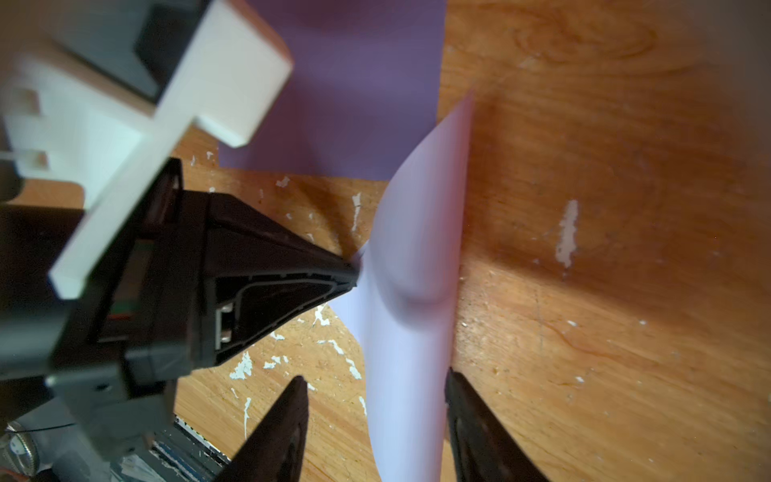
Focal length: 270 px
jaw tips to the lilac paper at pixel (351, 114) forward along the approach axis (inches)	3.7
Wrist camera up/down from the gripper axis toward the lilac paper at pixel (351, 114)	up
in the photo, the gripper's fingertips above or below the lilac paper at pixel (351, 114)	below
